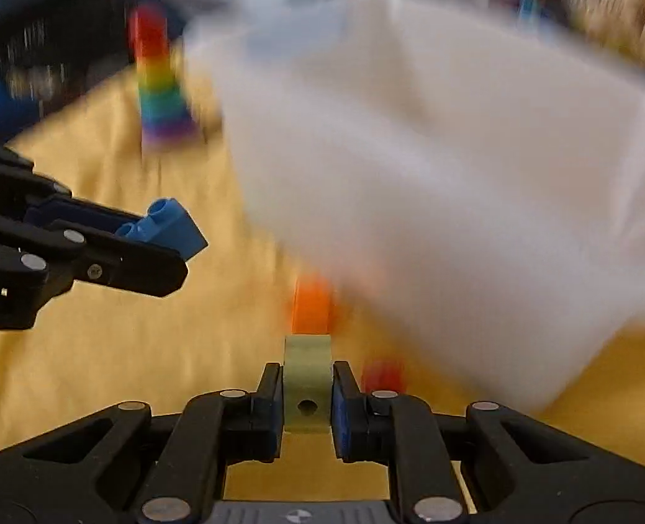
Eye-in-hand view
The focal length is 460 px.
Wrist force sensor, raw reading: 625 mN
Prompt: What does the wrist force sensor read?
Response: The wrist force sensor reads 625 mN.

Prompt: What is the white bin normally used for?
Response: Holding or storing things

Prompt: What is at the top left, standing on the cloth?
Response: A rainbow-coloured stack

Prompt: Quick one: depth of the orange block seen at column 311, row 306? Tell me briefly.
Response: The depth of the orange block seen at column 311, row 306 is 25.2 cm.

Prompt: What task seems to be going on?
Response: Robot grippers seem to be picking up toy blocks, perhaps to put them in a bin.

